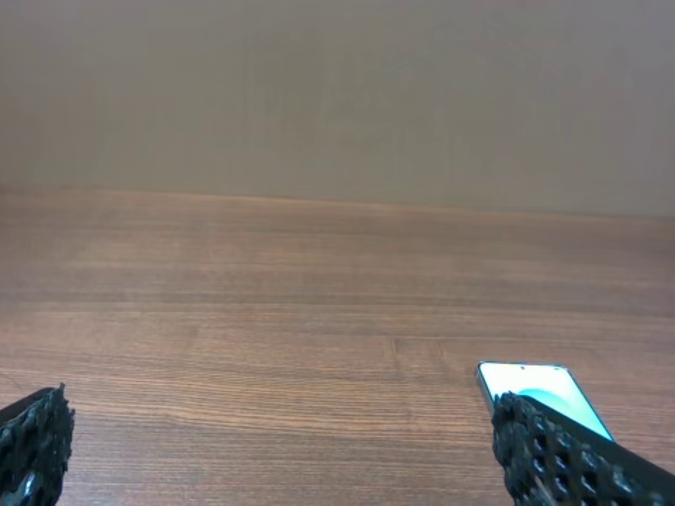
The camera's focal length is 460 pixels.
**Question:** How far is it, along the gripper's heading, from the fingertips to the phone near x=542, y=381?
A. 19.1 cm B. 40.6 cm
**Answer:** A

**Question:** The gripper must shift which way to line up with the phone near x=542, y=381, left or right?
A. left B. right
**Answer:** B

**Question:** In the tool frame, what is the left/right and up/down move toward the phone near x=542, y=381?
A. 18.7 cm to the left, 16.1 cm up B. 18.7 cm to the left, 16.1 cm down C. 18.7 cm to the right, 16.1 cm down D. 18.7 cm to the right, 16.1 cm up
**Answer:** C

